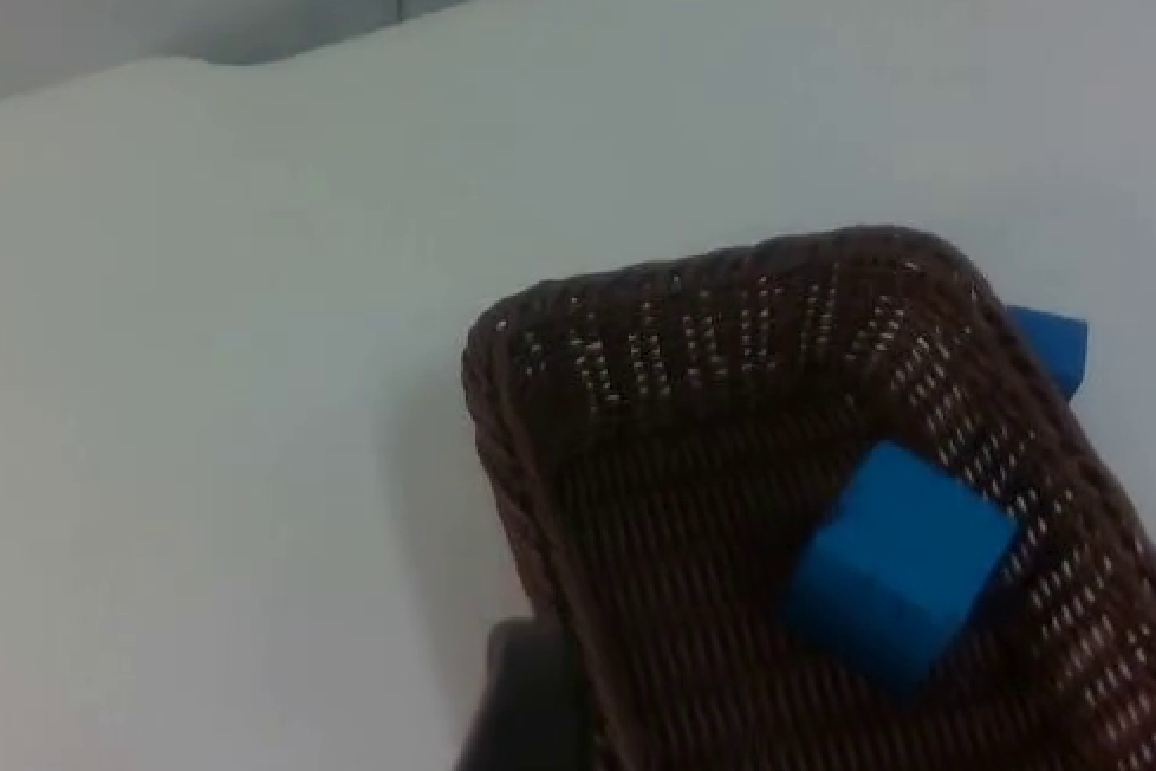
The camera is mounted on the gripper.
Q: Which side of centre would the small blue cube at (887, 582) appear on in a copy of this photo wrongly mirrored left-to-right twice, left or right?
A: right
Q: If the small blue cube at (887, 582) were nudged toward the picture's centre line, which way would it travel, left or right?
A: left
